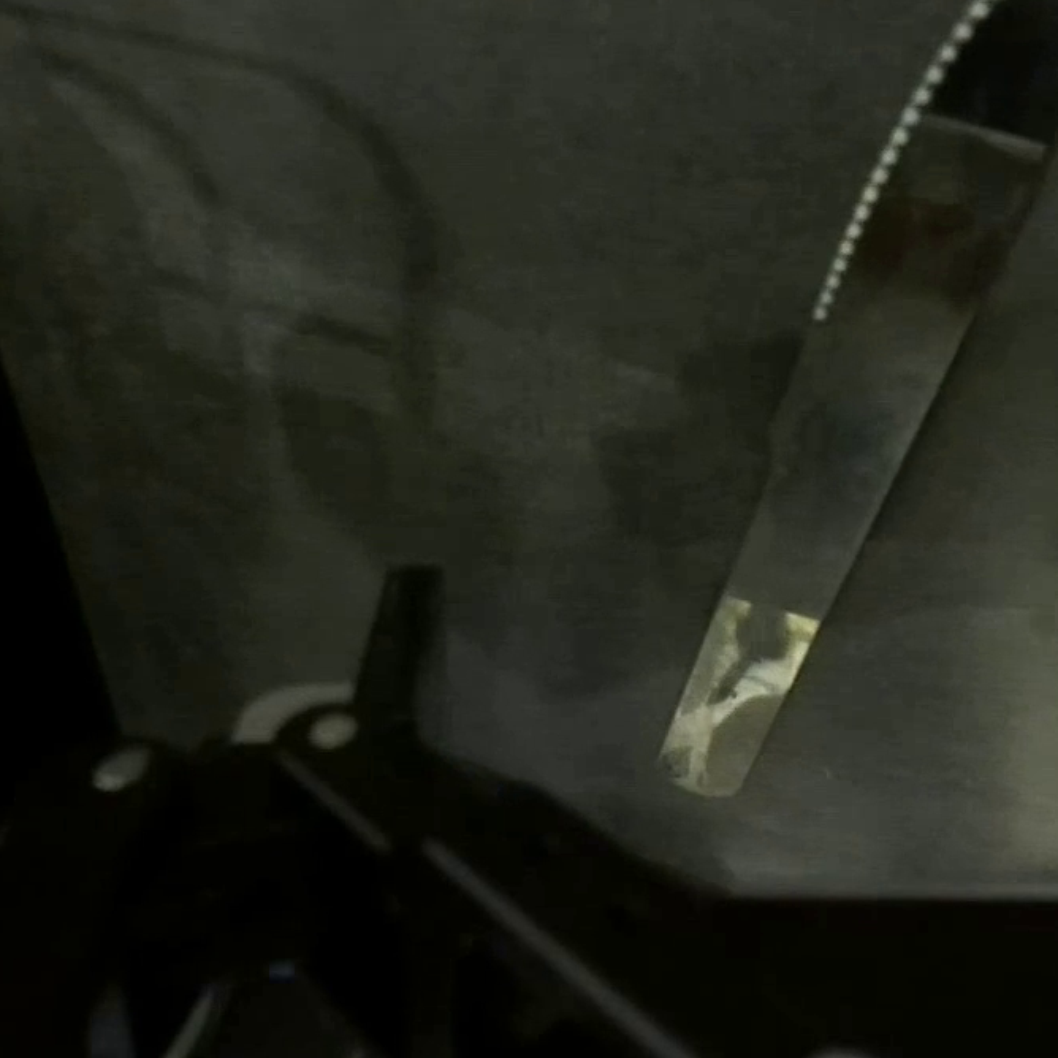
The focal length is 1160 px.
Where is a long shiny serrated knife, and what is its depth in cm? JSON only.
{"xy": [952, 182], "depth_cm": 13.3}
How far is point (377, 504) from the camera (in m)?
0.199
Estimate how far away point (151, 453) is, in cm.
20.6
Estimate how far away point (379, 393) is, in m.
0.181
